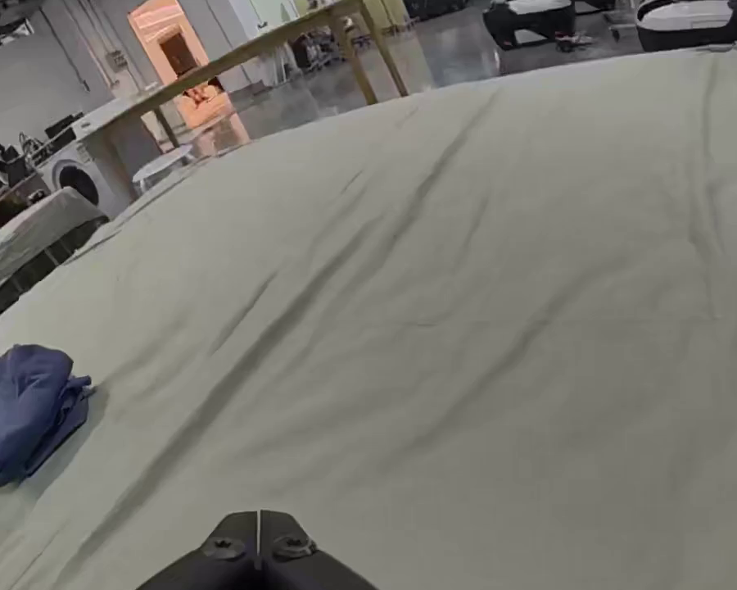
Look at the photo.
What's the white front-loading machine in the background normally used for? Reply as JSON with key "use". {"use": "washing clothes"}
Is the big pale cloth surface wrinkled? Yes, creases run across it.
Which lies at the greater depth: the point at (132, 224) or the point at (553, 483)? The point at (132, 224).
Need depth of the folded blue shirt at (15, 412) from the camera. 34.8 centimetres.
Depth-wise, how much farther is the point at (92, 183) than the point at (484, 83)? 158.3 centimetres.
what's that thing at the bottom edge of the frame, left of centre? It's the black gripper, with its two jaws closed together.
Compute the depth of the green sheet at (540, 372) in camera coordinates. 28.5 centimetres.
